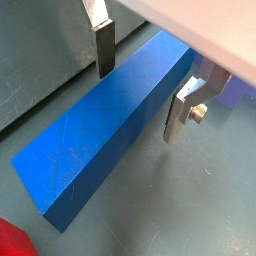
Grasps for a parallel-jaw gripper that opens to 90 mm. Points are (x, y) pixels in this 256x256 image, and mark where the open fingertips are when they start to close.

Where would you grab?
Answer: [[105, 80], [171, 131]]

